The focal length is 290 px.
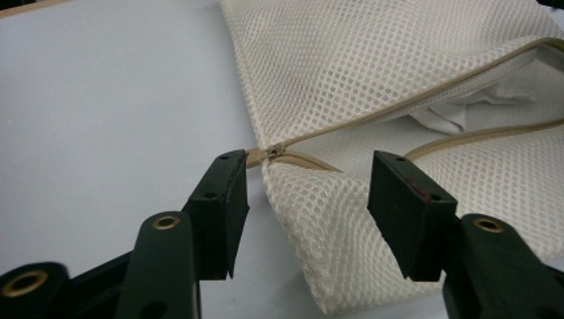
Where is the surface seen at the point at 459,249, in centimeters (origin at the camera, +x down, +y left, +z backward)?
(2.0, -4.0, -6.4)

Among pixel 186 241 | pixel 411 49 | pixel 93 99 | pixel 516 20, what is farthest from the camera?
pixel 93 99

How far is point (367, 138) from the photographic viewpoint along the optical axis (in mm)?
185

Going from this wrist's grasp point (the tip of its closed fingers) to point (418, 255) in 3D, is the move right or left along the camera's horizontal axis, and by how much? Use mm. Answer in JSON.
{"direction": "right", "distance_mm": 26}

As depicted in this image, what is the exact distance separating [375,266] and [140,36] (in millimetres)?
288

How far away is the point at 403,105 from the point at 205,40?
7.89 inches

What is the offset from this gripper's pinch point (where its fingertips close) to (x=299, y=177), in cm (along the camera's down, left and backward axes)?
(0.1, 0.1, -2.2)

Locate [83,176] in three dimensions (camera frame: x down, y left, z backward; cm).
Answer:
(1.0, 12.0, -17.3)

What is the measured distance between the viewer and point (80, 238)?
148 mm

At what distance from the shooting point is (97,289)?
6.1 cm

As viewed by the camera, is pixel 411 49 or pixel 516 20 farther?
pixel 516 20

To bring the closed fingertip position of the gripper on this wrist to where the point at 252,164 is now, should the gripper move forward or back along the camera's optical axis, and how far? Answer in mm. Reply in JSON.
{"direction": "forward", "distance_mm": 55}

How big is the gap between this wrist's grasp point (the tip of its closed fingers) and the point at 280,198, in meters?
0.017

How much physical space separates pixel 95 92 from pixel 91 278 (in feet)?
0.690

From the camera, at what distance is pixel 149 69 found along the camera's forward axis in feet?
0.798

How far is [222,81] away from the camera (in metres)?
0.230

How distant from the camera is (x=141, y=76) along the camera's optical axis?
237 mm

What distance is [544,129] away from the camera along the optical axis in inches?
7.36

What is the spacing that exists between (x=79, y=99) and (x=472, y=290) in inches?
10.31

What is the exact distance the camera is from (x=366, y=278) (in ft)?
0.369

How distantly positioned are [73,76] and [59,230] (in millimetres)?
148

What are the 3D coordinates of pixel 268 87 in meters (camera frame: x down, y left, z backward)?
(-0.047, 0.009, -0.186)

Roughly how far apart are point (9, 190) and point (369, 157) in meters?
0.213

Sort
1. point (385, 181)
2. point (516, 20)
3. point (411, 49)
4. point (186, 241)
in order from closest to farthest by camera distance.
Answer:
point (186, 241), point (385, 181), point (411, 49), point (516, 20)

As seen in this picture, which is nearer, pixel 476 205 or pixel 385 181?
pixel 385 181

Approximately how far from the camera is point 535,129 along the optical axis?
0.617ft

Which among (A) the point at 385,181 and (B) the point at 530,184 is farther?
(B) the point at 530,184
